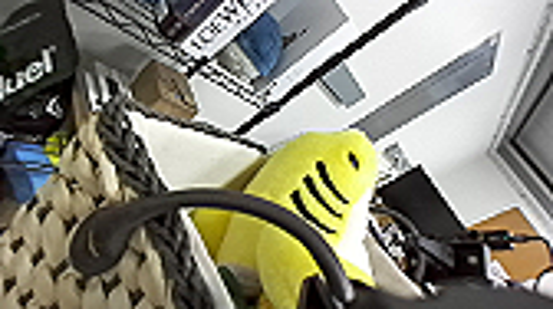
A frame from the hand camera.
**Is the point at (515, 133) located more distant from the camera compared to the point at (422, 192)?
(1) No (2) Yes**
(2) Yes

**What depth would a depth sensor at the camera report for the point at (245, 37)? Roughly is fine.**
2 feet

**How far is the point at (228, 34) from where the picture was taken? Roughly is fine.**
2 feet

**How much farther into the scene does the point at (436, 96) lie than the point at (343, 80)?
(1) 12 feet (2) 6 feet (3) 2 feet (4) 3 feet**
(3) 2 feet

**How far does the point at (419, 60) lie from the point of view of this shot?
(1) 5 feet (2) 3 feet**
(1) 5 feet

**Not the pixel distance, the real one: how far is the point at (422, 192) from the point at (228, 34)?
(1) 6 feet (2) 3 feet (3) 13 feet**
(1) 6 feet

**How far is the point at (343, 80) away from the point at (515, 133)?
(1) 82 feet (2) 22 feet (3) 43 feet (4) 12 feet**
(4) 12 feet

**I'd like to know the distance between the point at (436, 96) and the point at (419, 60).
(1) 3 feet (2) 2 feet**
(2) 2 feet

